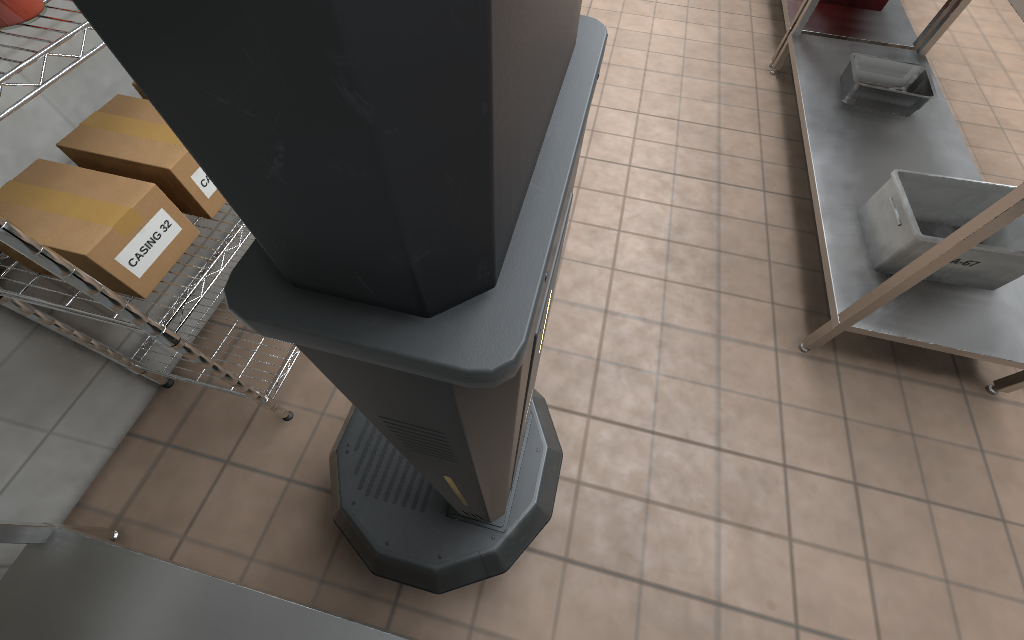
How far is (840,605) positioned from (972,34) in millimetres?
3530

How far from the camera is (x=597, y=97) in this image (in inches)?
83.83

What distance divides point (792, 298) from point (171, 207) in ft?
6.15

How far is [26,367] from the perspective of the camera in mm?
959

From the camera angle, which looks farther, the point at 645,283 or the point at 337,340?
the point at 645,283

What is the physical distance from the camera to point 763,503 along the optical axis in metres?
1.18

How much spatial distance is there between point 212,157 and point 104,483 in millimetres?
1591

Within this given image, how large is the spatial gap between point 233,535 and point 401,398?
1265 mm

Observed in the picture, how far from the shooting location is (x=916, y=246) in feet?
4.06

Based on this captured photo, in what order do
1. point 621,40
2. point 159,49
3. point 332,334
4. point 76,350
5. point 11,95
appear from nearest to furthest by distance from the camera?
point 159,49 < point 332,334 < point 11,95 < point 76,350 < point 621,40

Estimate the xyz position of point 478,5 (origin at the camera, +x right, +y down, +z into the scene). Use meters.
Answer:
(-0.006, -0.060, 0.078)

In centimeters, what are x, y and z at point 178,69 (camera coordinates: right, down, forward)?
(-6.9, -5.2, 8.5)

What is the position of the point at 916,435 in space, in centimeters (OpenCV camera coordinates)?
(126.8, 36.2, 129.3)

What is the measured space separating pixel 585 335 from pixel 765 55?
2.19 m

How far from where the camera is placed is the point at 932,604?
1072mm

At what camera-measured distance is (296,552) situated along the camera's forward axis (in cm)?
109.4

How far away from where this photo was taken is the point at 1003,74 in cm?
233.4

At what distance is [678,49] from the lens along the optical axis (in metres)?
2.38

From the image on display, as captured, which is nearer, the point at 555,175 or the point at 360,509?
the point at 555,175

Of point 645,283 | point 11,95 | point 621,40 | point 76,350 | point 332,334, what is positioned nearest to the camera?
point 332,334

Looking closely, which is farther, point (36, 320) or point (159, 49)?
point (36, 320)

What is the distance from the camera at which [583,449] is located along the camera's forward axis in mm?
1246

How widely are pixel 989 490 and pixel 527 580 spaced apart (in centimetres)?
138.6
